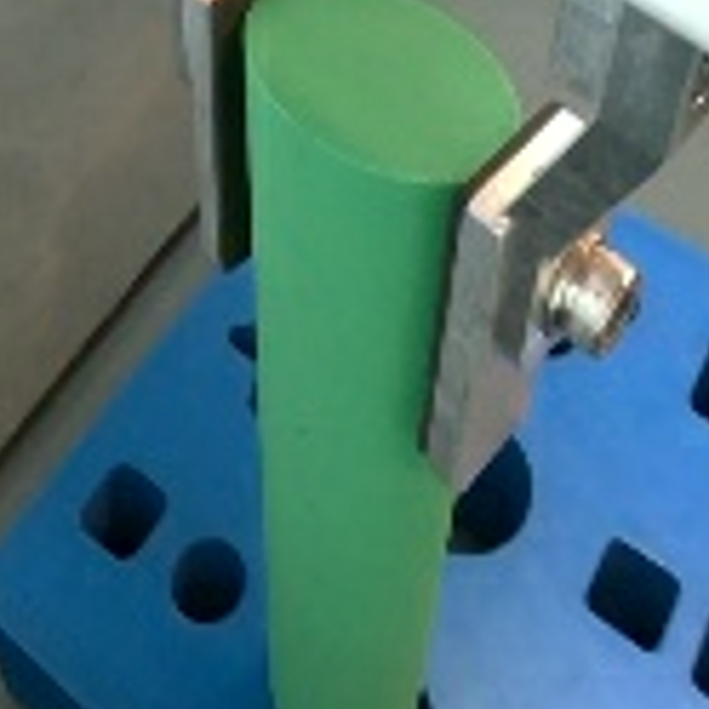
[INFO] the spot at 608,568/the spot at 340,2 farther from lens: The spot at 608,568
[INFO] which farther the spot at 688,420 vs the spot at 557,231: The spot at 688,420
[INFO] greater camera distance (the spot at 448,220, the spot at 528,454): The spot at 528,454
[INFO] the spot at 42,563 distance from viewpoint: 25.9 centimetres
